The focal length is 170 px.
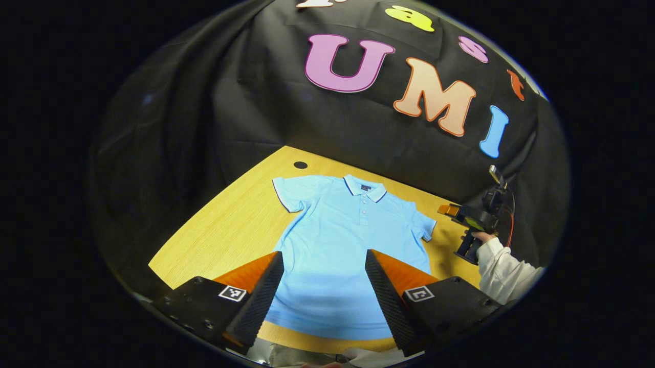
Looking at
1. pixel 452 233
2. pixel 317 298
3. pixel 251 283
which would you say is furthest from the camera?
pixel 452 233

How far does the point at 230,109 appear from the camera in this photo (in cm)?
53.8

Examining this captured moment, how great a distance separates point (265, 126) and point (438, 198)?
2.781ft

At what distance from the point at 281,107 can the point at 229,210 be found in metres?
0.48

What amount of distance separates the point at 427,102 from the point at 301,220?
1.955ft

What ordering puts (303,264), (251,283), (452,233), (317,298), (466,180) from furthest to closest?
(466,180)
(452,233)
(303,264)
(317,298)
(251,283)

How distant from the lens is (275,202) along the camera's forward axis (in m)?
0.41

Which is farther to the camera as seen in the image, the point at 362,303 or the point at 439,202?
the point at 439,202

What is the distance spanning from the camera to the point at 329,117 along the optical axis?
1.835ft

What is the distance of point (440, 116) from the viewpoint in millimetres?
437

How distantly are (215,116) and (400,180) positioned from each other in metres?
0.89

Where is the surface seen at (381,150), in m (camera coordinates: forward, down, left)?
(0.595, -0.167, -0.207)

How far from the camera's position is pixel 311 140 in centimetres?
63.8

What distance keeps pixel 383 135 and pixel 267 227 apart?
1.688ft

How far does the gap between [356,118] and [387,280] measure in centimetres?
57.6

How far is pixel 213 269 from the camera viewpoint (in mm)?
217

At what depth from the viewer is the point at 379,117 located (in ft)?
1.69

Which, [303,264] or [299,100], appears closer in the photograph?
[303,264]

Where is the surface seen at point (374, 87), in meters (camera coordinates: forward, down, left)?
(0.442, -0.387, -0.157)

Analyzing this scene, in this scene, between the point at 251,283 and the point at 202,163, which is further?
the point at 202,163

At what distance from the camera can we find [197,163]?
1.873 feet

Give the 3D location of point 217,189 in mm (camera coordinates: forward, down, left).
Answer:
(756, 12, 607)

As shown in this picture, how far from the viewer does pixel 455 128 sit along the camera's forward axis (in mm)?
443
